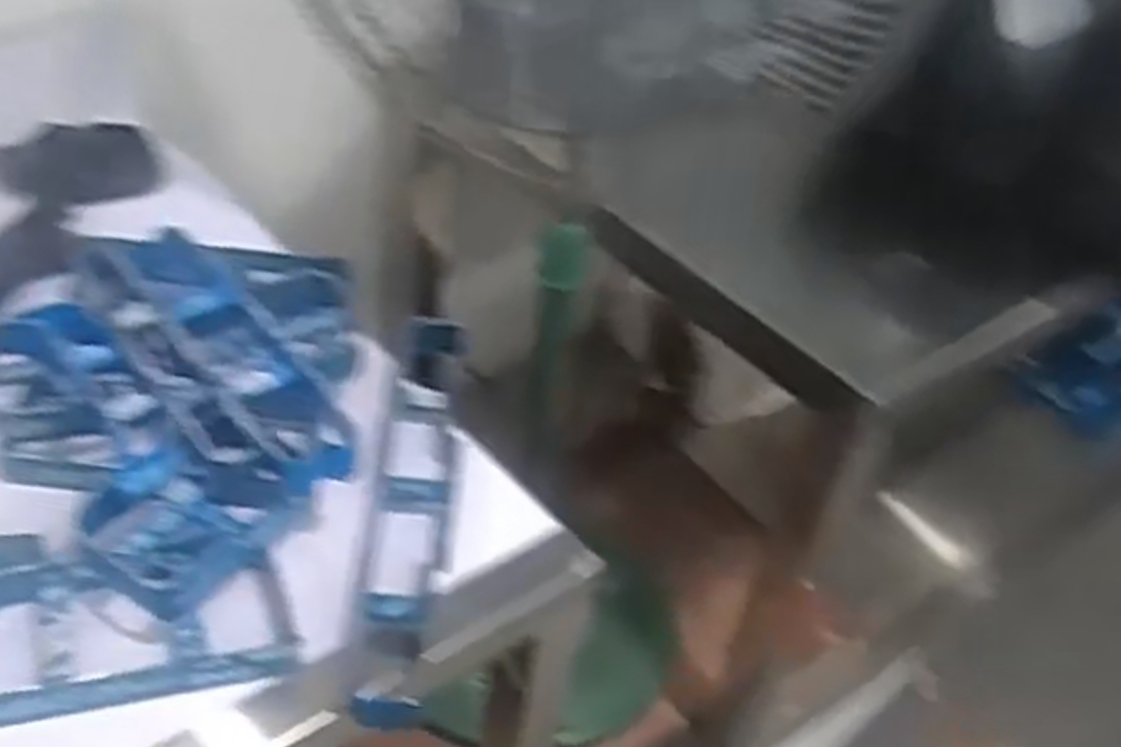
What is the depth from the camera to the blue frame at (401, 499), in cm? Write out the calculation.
Edges: (439, 317), (381, 729)
Physical size across the view ≈ 30.8 cm
Size in pixels = sqrt((439 - 381)^2 + (729 - 317)^2) = 416 px
Focal length ≈ 1230 px
Distance = focal length * physical size / size in pixels = 1230 * 30.8 / 416 = 91.1 cm
